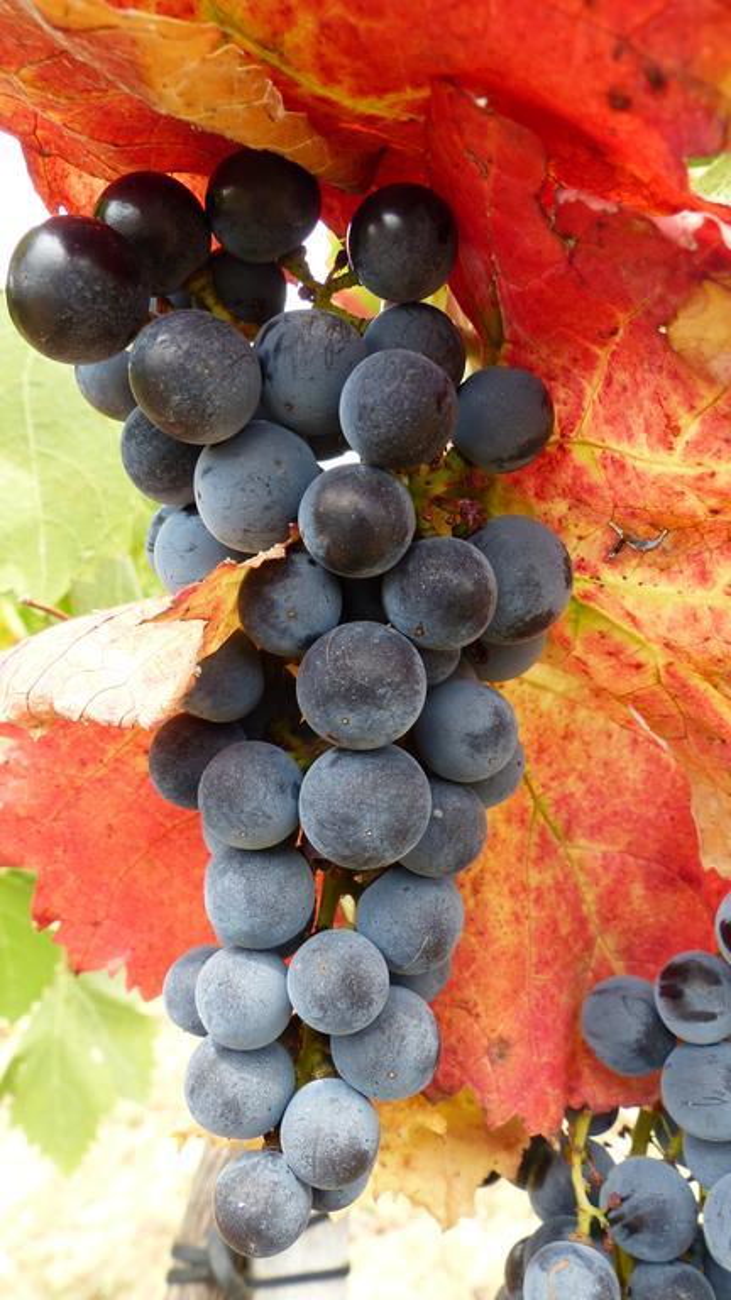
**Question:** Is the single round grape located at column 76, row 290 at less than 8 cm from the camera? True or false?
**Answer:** false

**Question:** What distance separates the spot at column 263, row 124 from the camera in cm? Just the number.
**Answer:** 20.3

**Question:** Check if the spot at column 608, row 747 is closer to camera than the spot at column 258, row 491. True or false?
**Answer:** false

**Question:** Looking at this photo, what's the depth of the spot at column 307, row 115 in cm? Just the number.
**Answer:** 21.0

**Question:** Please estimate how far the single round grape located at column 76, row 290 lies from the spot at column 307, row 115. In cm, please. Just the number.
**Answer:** 3.7

